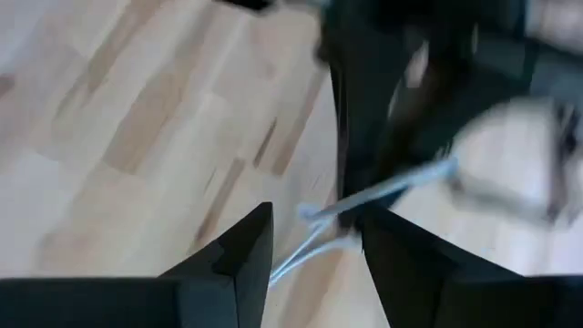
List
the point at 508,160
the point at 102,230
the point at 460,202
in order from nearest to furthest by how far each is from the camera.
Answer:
the point at 102,230 → the point at 460,202 → the point at 508,160

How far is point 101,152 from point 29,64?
0.084 m

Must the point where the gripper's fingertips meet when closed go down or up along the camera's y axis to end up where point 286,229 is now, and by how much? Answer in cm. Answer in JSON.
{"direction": "down", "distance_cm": 3.5}

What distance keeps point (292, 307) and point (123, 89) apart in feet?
0.720

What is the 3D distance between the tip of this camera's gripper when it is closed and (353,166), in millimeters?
22

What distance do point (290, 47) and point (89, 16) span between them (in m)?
0.164

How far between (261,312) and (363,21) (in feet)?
0.303

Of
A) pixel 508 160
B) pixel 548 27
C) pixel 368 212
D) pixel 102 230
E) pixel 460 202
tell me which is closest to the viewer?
pixel 368 212

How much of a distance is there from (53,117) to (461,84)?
0.858 feet

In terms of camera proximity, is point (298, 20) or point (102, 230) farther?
point (298, 20)

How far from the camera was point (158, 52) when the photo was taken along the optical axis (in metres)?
0.242

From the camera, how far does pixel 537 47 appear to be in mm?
92

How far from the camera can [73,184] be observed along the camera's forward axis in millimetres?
213

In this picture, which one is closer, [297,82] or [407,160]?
[407,160]

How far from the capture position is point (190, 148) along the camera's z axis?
23.7 centimetres

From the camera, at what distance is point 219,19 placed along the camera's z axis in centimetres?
25.9

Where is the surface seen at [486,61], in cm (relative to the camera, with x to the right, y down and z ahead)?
(5.9, -3.1, 8.8)

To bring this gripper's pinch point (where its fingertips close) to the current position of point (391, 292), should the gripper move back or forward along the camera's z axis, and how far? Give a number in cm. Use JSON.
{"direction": "back", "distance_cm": 2.8}

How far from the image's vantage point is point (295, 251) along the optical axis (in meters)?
0.244

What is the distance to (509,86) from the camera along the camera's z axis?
89 millimetres

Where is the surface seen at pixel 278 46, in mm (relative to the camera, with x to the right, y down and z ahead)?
(-12, -107, 268)

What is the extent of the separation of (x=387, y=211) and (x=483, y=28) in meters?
0.065

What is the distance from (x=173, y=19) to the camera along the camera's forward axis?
0.249m

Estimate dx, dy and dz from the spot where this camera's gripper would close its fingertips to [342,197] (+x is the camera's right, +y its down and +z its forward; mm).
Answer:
(10, -6, 9)

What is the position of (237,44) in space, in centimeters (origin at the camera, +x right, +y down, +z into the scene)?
(-4.8, -10.6, 25.9)

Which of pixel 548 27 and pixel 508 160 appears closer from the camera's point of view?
pixel 508 160

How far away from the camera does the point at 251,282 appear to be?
0.069 m
